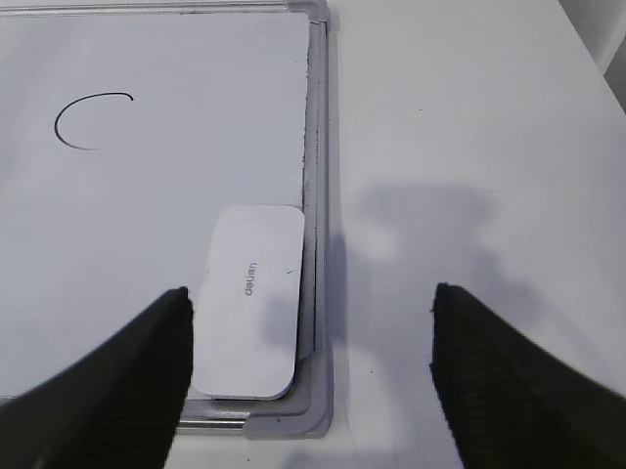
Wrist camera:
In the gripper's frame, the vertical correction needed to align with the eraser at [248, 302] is 9.1 centimetres down.
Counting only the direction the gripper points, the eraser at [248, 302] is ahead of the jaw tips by 14.0 centimetres.
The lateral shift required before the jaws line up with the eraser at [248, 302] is 3.4 centimetres left.
